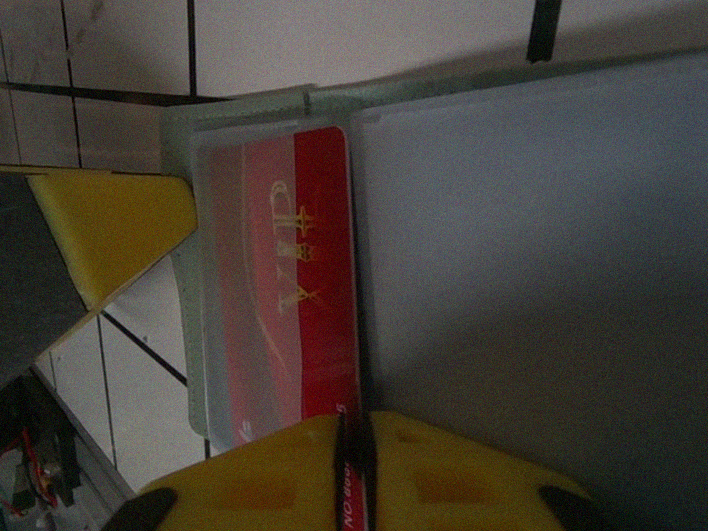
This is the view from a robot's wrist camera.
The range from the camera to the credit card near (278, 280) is one hundred nine millimetres.
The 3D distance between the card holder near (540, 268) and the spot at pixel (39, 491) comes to four hundred forty-four millimetres.
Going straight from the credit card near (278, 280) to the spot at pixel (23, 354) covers seventy millimetres.
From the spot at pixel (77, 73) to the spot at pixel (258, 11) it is one hundred twenty-three millimetres.
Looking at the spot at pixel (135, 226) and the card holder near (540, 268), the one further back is the spot at pixel (135, 226).
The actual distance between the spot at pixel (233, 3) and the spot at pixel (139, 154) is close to seventy-three millimetres.
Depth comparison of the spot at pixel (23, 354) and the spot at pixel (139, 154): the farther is the spot at pixel (139, 154).
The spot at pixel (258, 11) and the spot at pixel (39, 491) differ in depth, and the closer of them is the spot at pixel (258, 11).
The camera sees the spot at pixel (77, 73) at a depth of one hundred ninety-two millimetres.
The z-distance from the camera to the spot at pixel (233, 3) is one hundred sixteen millimetres.
